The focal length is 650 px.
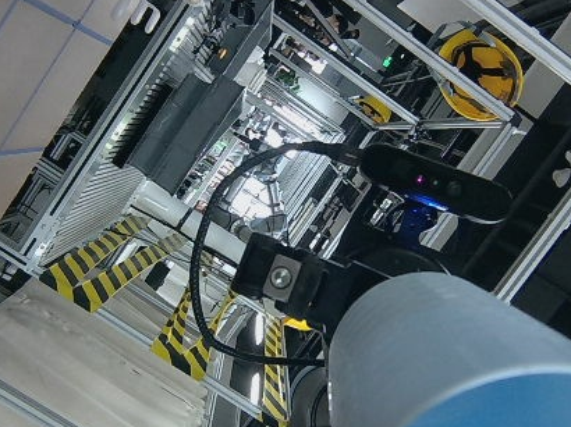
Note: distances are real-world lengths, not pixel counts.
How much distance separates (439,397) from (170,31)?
1.79m

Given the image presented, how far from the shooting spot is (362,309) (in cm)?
18.3

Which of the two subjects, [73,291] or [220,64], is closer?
[73,291]

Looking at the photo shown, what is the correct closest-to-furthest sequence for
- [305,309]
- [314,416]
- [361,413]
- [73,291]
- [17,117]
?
1. [361,413]
2. [305,309]
3. [314,416]
4. [17,117]
5. [73,291]

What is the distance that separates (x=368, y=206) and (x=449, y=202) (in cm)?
4.6

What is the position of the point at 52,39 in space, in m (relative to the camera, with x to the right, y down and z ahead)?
(-0.338, -0.252, 0.946)

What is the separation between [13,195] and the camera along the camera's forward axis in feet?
4.12

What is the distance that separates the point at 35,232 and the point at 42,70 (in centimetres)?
96.8

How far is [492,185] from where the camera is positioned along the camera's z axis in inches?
13.50

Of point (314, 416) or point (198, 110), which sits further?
point (198, 110)

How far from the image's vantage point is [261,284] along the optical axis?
0.895ft

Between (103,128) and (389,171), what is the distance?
62.01 inches

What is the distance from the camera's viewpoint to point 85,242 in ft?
8.07

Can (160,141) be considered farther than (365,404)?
Yes

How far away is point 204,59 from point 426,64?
0.71 meters

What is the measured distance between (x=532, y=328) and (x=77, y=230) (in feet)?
7.13

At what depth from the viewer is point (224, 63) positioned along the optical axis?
2136 mm

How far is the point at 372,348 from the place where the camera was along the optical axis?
0.508ft

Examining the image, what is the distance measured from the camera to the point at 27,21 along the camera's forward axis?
0.83m

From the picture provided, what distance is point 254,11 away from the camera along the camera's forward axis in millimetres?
2147

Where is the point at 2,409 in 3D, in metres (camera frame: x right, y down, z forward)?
(-0.940, 0.652, 2.125)

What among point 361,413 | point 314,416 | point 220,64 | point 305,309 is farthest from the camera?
point 220,64

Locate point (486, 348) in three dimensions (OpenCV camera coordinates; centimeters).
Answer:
(4.0, 2.7, 12.8)
